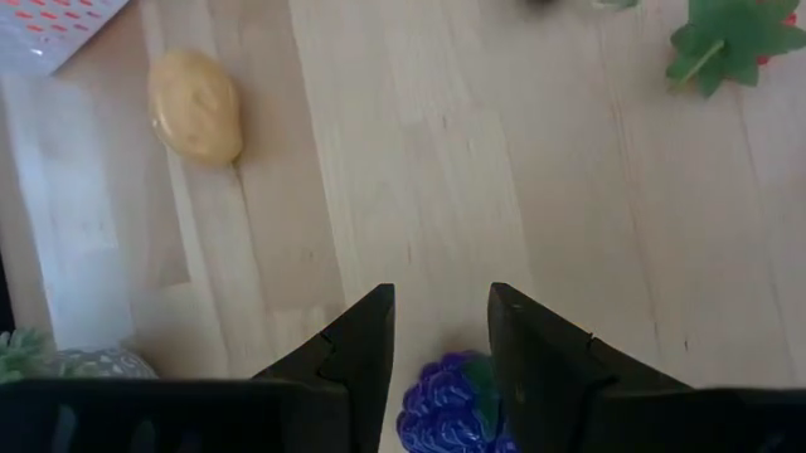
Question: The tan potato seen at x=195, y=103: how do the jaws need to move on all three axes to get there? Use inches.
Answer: 4.4 in to the left, 1.8 in up, 4.2 in forward

